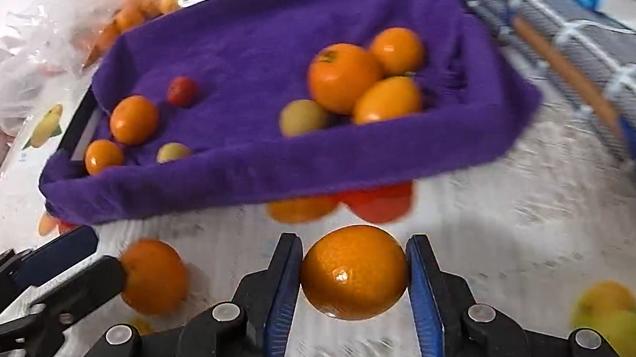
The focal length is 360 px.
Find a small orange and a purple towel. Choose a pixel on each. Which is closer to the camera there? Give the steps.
Small orange: at (342, 72), depth ≈ 19.7 cm
Purple towel: at (247, 46), depth ≈ 29.9 cm
Comparison: 19.7 < 29.9
Closer to the camera: small orange
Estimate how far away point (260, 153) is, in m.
0.178
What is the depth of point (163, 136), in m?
0.249
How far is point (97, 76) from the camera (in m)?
0.282
